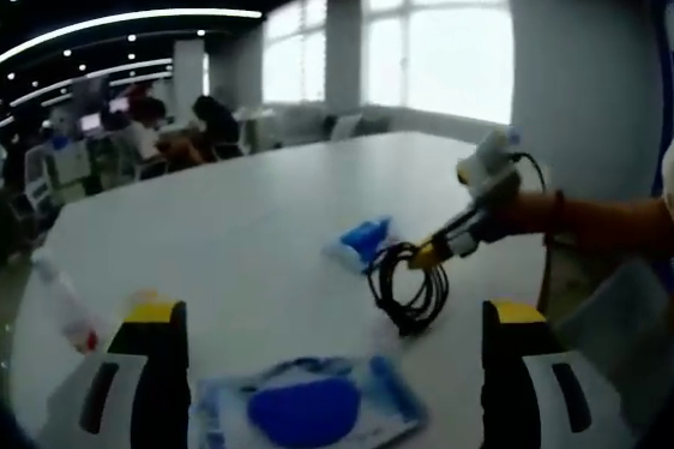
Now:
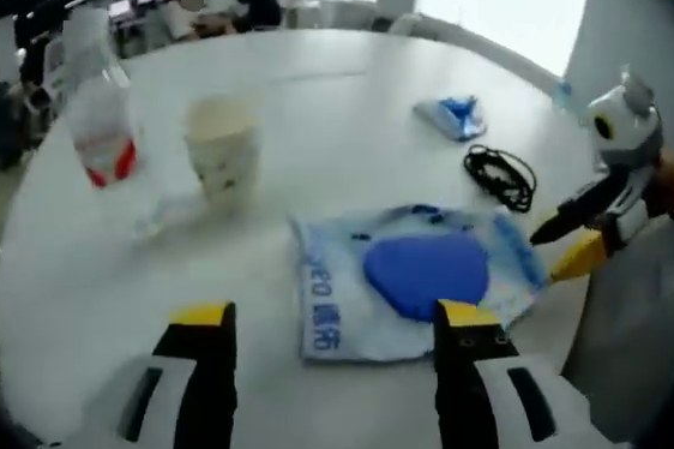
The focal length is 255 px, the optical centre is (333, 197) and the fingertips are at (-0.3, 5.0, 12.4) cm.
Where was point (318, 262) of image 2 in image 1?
[212, 407]
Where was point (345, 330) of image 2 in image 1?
[229, 448]
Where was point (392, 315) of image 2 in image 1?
[266, 442]
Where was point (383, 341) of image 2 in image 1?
out of view
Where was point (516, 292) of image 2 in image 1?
[384, 423]
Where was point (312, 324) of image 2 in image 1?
[207, 443]
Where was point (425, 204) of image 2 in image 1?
[306, 357]
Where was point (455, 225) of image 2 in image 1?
[332, 371]
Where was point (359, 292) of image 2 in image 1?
[242, 426]
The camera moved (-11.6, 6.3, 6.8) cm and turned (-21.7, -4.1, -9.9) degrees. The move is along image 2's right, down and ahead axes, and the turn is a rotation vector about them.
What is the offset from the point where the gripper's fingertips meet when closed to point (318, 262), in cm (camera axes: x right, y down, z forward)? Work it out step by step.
Match in image 1: (212, 407)
Lens distortion: too large to triangulate
Depth ~ 15.5 cm
Right of the camera = (x - centre x) * depth / focal length = (318 - 333) * 15.5 / 255 = -0.9 cm
Down from the camera = (y - centre y) * depth / focal length = (262 - 197) * 15.5 / 255 = 4.0 cm
Offset = (right, down, depth) - fingertips = (-0.9, 4.0, 15.5) - (-0.3, 5.0, 12.4) = (-0.6, -1.0, 3.1) cm
Is that point where the fingertips would close? no
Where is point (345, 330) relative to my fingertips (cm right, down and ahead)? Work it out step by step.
Match in image 1: (229, 448)
Lens distortion: too large to triangulate
Depth ~ 13.0 cm
Right of the camera ~ 0.7 cm
Down from the camera ~ 7.5 cm
Offset = (right, down, depth) - fingertips = (0.7, 7.5, 13.0) - (-0.3, 5.0, 12.4) = (1.0, 2.5, 0.6) cm
Is that point where the fingertips would close? no
